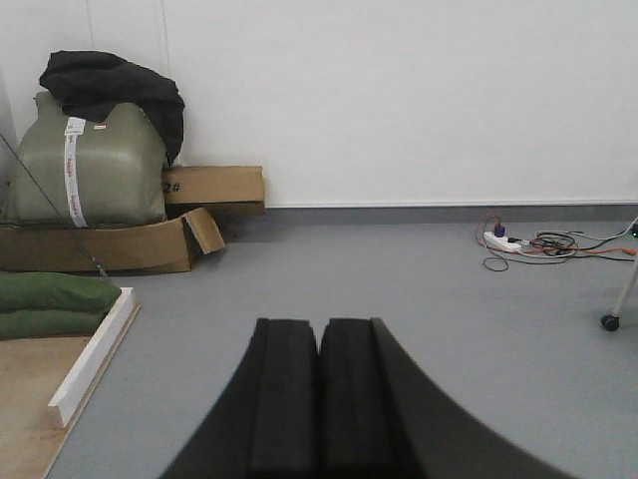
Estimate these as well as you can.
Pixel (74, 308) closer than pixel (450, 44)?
yes
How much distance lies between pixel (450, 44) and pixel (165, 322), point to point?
5.9 feet
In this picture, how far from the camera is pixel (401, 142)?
8.5 feet
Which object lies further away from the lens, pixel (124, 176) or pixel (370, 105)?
pixel (370, 105)
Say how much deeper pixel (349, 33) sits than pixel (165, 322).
1.8 feet
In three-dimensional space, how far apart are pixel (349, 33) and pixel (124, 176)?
4.0 feet
